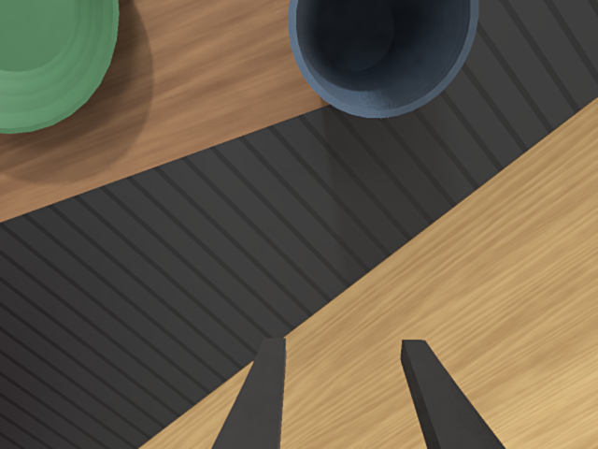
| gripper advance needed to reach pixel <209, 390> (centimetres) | 18.1 |
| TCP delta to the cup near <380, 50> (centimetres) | right: 3.2, up: 7.9 and forward: 17.3 |
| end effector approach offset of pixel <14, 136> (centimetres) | 17.7 |
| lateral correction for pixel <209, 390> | left |
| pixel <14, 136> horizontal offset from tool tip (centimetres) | left: 19.7 |
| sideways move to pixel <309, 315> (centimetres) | left: 0.7 |
